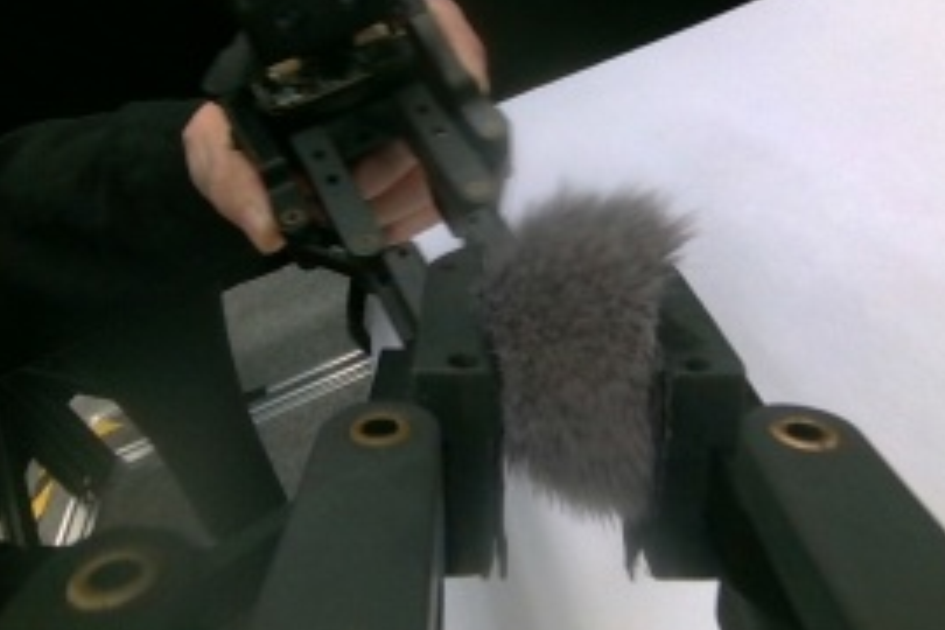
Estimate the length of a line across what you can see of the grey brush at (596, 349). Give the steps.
Actual span ≈ 1.8 cm
Opposite edges: (487, 335), (657, 358)
Apparent span = sqrt((657 - 487)^2 + (358 - 335)^2) = 172 px
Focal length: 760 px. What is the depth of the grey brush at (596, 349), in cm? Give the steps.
Depth = focal length * actual span / apparent span = 760 * 1.8 / 172 = 8.0 cm
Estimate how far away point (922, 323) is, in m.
0.262
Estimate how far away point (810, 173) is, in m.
0.348
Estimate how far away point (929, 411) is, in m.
0.236
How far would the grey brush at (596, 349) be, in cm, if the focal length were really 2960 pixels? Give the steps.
Depth = focal length * actual span / apparent span = 2960 * 1.8 / 172 = 31.0 cm
